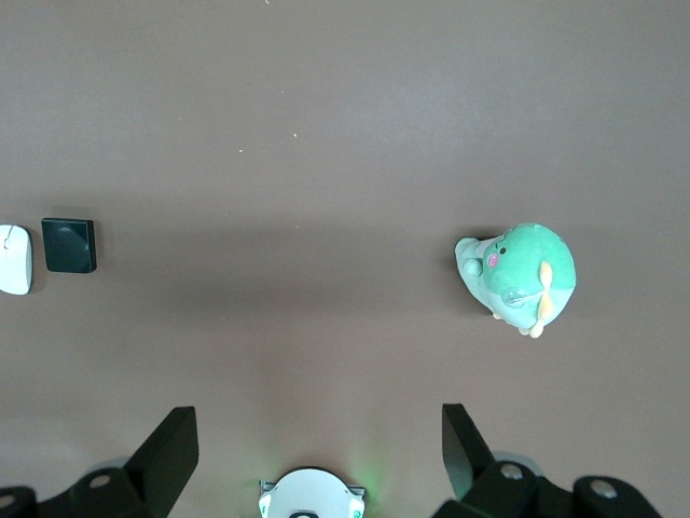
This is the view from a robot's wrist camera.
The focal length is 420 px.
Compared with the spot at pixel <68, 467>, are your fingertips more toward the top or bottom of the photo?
Top

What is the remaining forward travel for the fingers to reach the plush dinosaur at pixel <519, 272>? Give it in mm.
~301 millimetres

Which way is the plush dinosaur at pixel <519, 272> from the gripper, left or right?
Right

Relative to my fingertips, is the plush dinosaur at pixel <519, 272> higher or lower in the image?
Higher

